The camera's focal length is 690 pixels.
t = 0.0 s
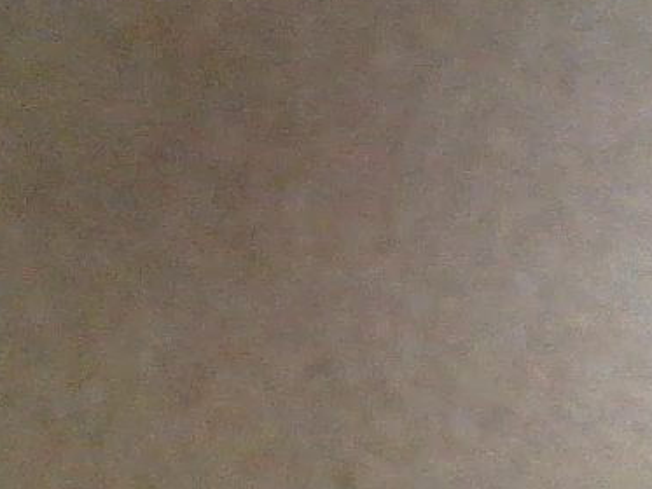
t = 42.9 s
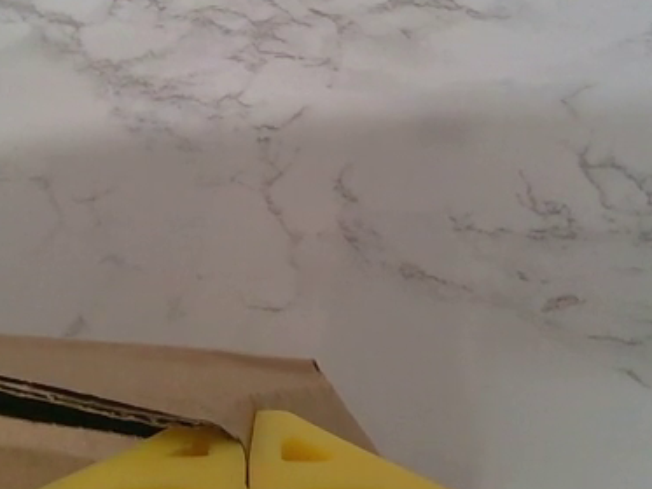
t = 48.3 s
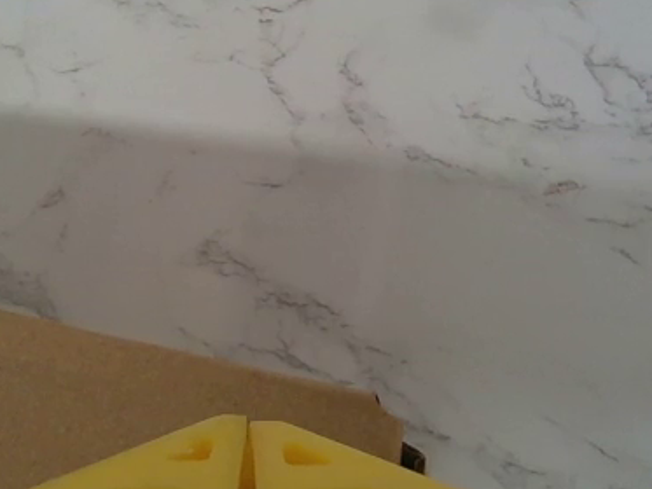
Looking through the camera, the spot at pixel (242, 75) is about 32 centimeters away.
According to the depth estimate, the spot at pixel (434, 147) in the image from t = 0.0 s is 2 centimeters from the camera.
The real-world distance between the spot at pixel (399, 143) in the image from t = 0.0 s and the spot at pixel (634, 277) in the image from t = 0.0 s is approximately 1 centimeter.
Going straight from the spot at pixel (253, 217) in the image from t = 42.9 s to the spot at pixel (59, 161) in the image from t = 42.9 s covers 14 centimeters.
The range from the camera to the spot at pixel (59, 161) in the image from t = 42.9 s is 38 centimeters.
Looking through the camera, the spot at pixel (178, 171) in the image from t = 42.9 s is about 35 centimeters away.
